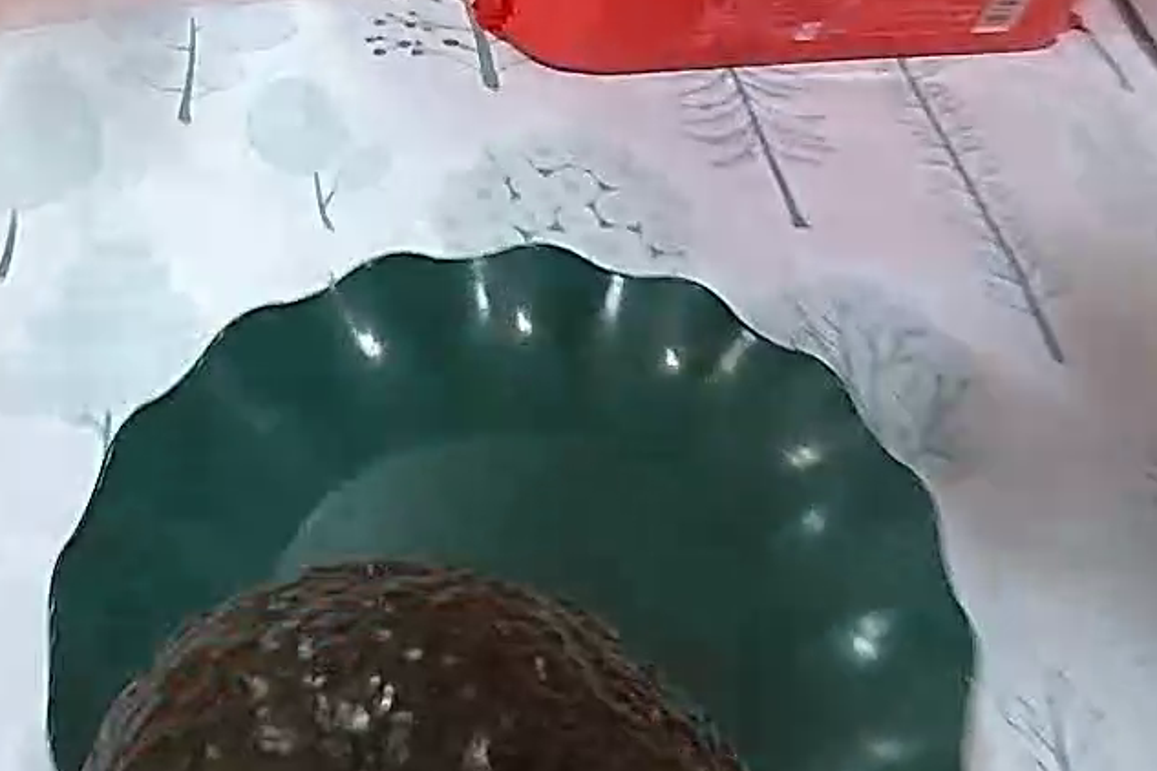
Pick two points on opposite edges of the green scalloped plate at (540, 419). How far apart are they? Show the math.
True size ≈ 23.2 cm
Edges: (98, 487), (949, 587)
Size in the image = √((949 − 98)² + (587 − 487)²) = 857 px
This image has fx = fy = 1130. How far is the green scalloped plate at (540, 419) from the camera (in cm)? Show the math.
Distance from the camera = focal length × true size / size in the image = 1130 × 23.2 / 857 = 30.6 cm
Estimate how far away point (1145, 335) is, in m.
0.362
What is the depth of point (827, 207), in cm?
37.9
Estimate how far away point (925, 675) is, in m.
0.277
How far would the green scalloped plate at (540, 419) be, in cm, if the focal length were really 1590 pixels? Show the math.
Distance from the camera = focal length × true size / size in the image = 1590 × 23.2 / 857 = 43.0 cm
